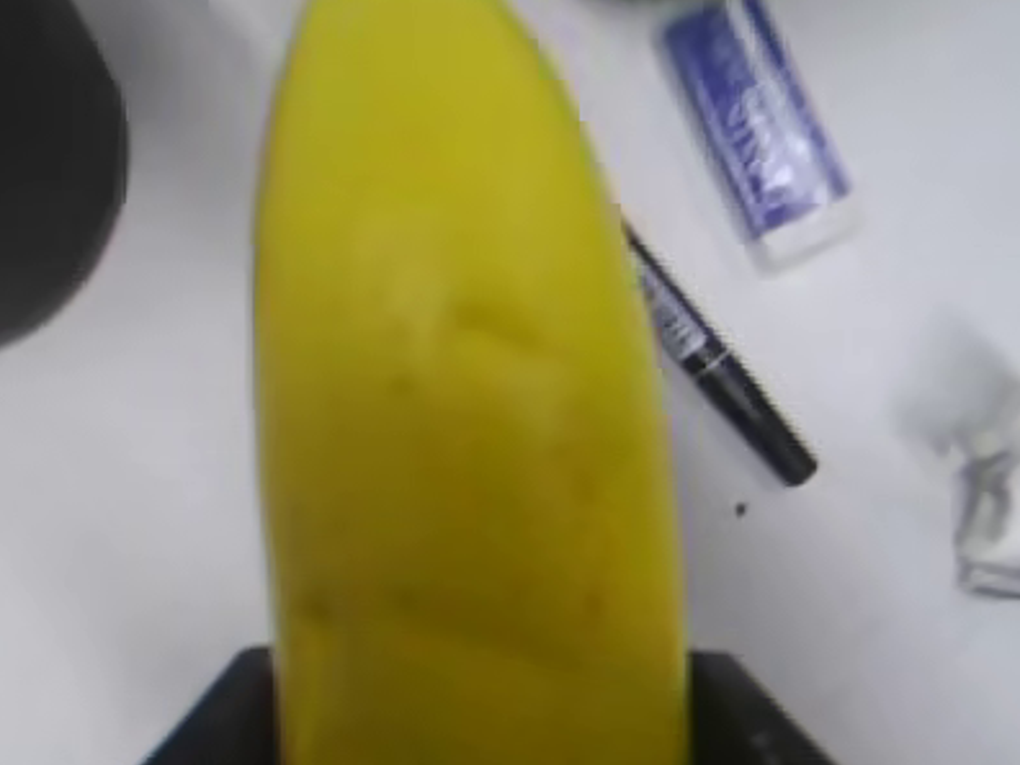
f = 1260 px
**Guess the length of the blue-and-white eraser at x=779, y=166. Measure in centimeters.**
5

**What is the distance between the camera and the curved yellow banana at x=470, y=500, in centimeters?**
9

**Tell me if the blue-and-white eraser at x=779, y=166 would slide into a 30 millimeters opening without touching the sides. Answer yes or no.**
Yes

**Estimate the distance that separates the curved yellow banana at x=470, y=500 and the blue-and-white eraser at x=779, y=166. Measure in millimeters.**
154

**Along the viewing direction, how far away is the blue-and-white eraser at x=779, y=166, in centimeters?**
22

